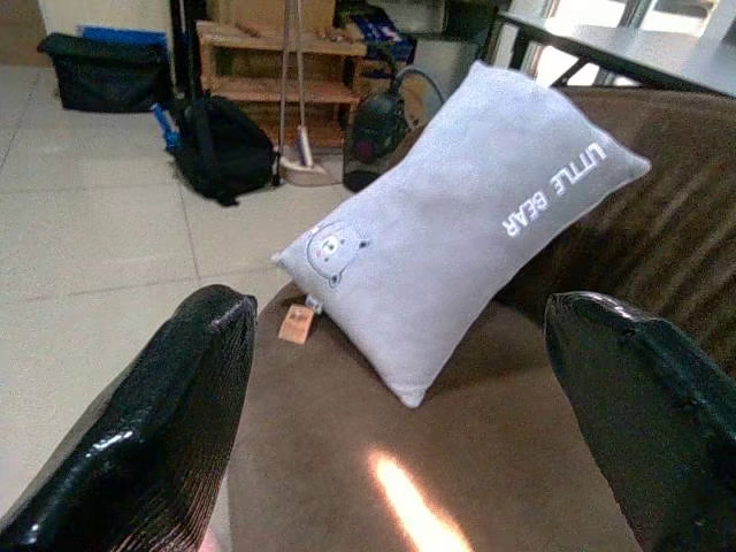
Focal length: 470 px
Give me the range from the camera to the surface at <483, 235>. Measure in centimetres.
Looks like 52.9 cm.
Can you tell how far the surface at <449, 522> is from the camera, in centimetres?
44.8 cm, roughly.
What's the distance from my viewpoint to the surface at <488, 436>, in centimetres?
The camera is 52.7 cm from the surface at <488, 436>.
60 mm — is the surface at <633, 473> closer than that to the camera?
Nope.
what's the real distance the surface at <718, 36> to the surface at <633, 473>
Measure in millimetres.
1579 mm
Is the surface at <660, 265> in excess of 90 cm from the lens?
Nope.
